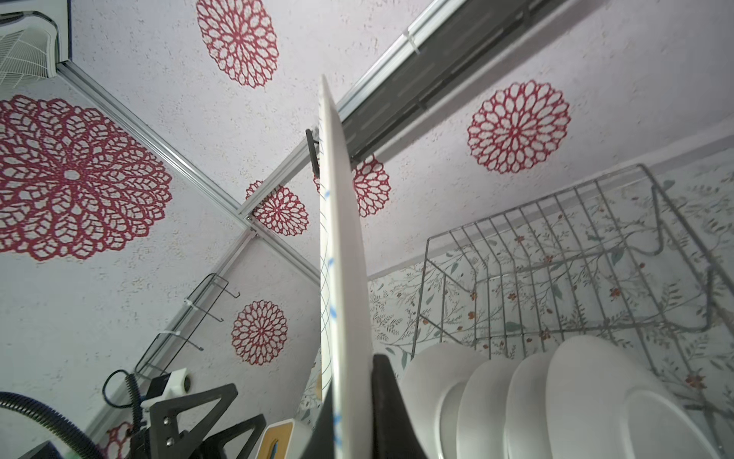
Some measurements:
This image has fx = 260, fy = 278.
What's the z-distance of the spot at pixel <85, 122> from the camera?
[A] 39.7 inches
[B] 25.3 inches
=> B
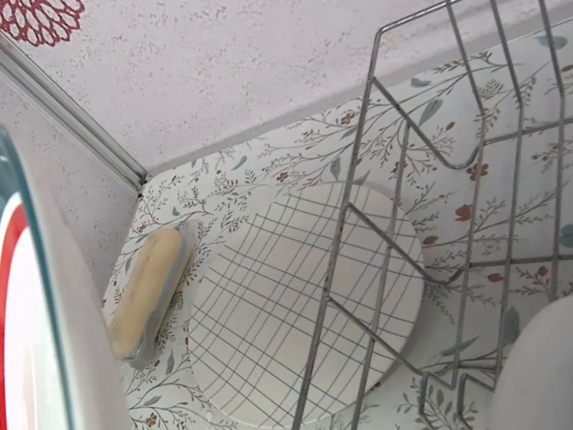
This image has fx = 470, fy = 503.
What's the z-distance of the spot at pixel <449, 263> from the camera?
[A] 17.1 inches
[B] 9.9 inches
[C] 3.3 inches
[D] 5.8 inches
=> A
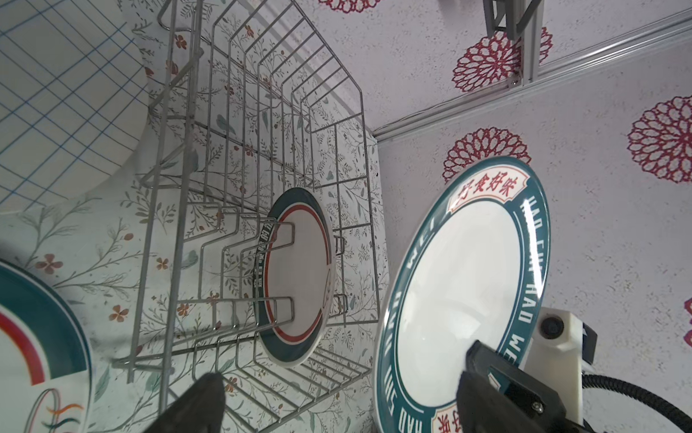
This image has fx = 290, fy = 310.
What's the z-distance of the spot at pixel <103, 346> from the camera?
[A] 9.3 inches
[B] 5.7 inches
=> A
